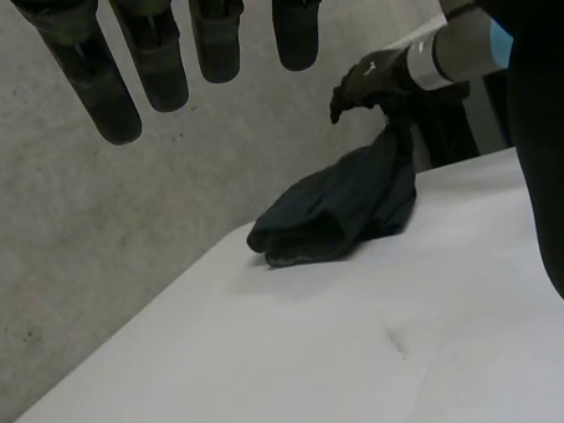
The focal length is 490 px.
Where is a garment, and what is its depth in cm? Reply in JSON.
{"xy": [358, 200], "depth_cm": 58.2}
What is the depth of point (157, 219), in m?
0.854
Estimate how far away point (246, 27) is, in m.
1.152
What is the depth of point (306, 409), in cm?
37.2
